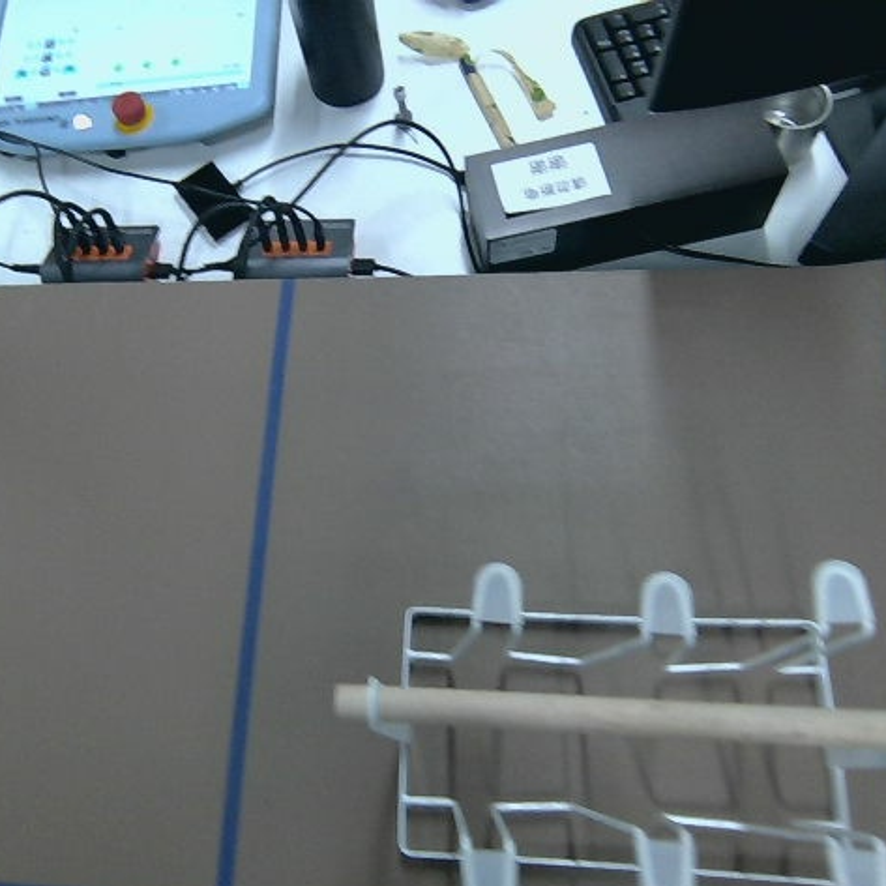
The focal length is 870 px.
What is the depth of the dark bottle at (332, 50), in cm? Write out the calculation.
True span ≈ 6.7 cm
Edges: (303, 55), (379, 44)
Span in the image = √((379 - 303)² + (55 - 44)²) = 77 px
Distance from the camera = focal length · true span / span in the image = 870 · 6.7 / 77 = 75.7 cm
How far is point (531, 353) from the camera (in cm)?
56.9
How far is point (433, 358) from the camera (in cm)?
57.6
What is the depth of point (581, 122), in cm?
75.2
